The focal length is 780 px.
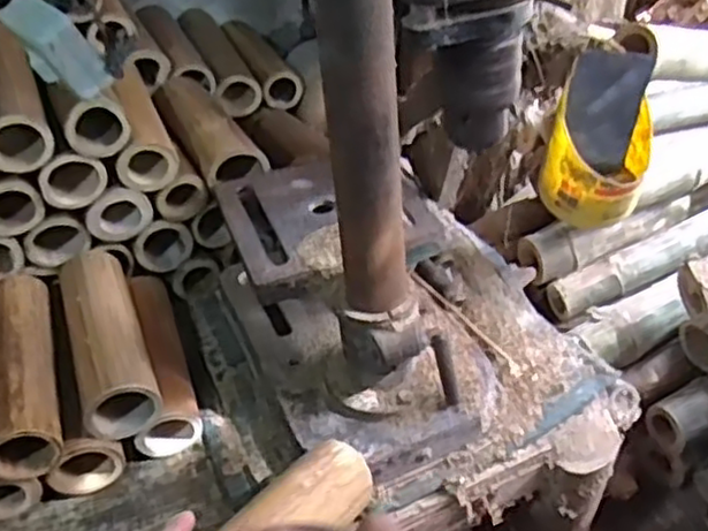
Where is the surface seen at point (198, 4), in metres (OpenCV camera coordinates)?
(-0.193, -0.328, 0.992)

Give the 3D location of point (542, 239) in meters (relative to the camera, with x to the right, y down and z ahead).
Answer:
(0.209, -0.029, 0.853)

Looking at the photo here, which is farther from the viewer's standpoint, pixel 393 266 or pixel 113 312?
pixel 113 312

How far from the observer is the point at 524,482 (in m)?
0.630

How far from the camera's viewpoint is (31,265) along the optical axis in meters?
0.706

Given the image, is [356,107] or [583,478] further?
[583,478]

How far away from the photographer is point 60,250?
28.34 inches

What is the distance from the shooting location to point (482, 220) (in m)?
0.939

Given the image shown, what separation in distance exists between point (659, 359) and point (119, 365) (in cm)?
55.6

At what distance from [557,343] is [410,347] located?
0.587 feet

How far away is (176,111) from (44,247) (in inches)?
7.52

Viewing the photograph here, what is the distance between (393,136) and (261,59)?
49.5 cm

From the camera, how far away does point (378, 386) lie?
0.615 m

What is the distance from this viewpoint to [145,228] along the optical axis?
73.3 centimetres

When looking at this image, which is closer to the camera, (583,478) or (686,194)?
(583,478)

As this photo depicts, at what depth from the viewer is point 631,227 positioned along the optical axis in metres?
0.882

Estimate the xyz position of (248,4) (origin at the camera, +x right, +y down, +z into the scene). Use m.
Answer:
(-0.133, -0.332, 1.001)

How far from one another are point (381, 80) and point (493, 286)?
0.326 meters

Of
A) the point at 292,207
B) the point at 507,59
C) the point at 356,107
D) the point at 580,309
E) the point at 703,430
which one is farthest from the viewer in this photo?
the point at 580,309

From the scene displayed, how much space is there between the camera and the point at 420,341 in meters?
0.578

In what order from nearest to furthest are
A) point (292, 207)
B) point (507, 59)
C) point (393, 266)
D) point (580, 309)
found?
point (507, 59), point (393, 266), point (292, 207), point (580, 309)

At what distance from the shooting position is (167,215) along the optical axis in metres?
0.732

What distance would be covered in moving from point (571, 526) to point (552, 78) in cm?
39.8
